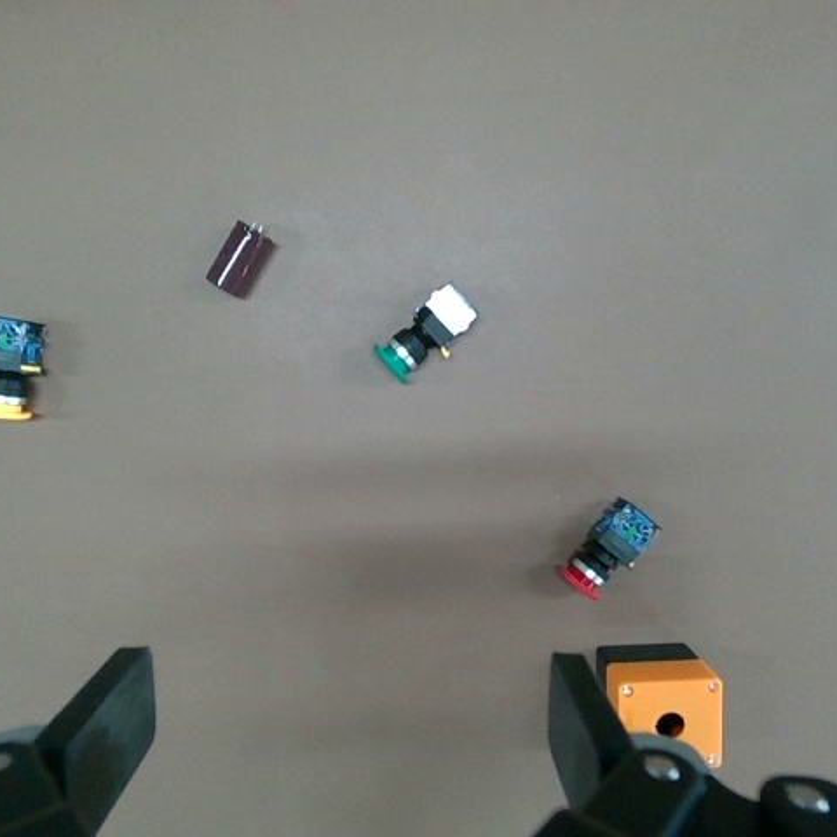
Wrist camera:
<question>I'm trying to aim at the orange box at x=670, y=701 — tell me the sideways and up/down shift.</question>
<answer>0.213 m right, 0.187 m down</answer>
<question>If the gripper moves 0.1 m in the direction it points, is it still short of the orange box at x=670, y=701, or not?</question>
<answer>yes</answer>
